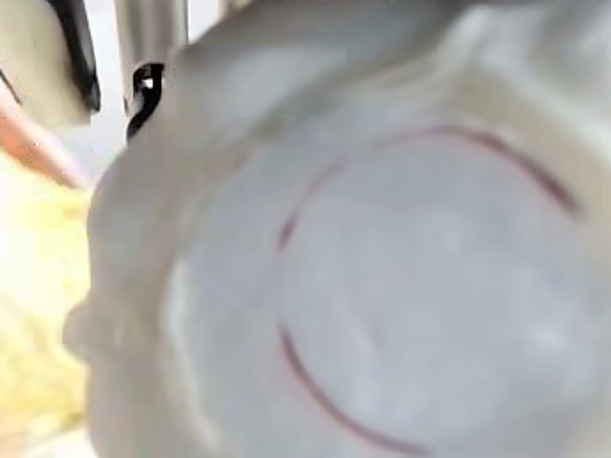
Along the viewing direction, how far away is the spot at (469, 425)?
approximately 0.065 m

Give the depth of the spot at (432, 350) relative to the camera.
approximately 0.066 m

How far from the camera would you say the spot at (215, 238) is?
approximately 0.069 m

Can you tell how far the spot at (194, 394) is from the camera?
approximately 0.069 m

